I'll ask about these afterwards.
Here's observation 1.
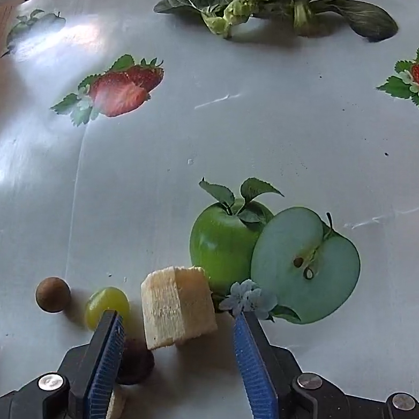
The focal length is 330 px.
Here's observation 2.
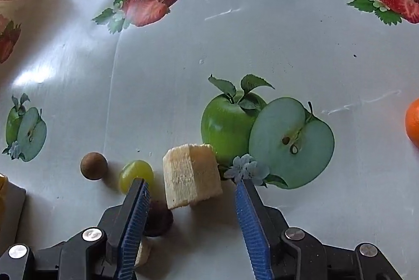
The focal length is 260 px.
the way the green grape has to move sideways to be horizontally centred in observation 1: right.
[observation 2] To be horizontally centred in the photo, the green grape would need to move right.
